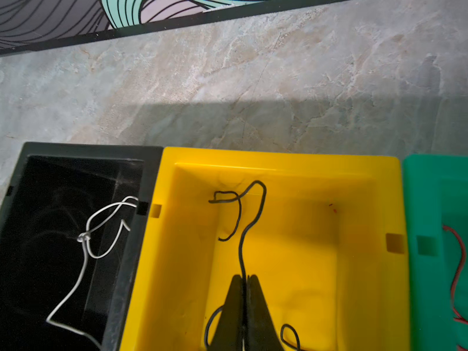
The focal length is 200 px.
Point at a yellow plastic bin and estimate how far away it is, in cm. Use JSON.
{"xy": [326, 252], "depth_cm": 14.9}
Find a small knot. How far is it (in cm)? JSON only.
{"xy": [84, 237], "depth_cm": 17.4}
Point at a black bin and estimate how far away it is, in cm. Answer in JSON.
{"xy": [67, 179], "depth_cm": 16.6}
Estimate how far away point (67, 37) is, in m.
0.331
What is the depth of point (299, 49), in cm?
20.2
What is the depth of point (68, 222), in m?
0.169
